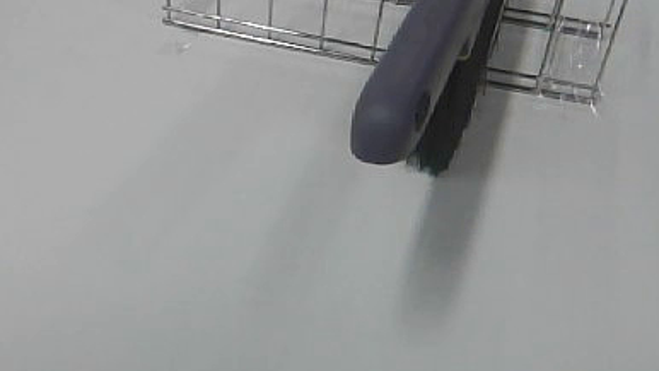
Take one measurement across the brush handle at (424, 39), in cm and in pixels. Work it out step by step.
True size ≈ 2.9 cm
Edges: (402, 27), (457, 58)
Size in the image = sqrt((457 - 402)^2 + (58 - 27)^2) = 63 px
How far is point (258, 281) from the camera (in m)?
0.46
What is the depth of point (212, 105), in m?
0.55
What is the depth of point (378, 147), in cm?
35.2
